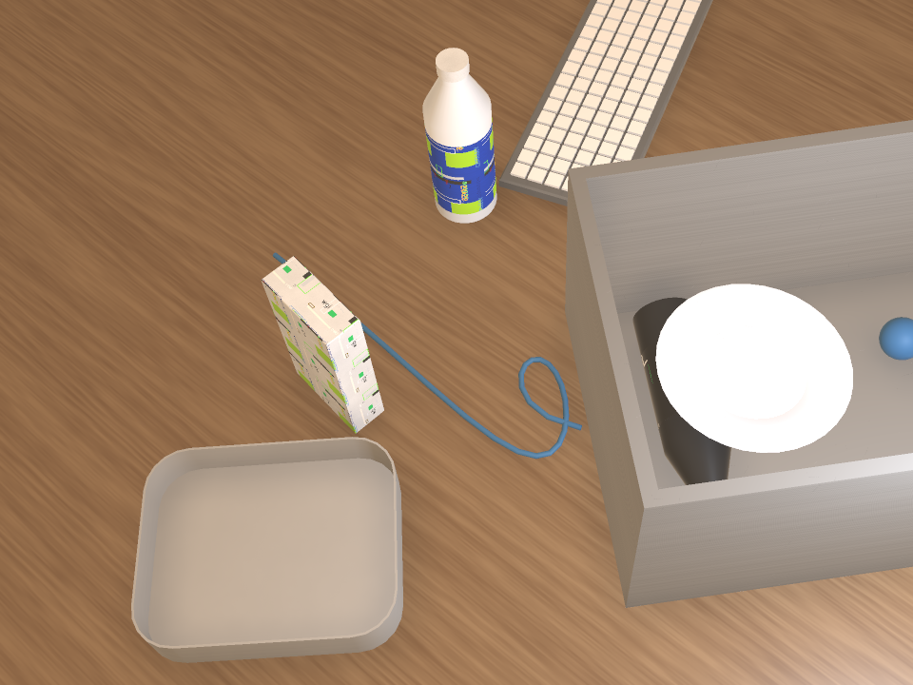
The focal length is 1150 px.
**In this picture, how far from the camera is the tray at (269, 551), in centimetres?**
around 101.8 centimeters

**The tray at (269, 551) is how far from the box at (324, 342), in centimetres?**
around 21.1 centimeters

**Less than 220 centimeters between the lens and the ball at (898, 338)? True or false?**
true

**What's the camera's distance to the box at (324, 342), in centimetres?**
around 93.5 centimeters

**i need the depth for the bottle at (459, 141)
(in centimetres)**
around 107.9 centimeters

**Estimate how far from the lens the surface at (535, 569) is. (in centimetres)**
around 99.6 centimeters

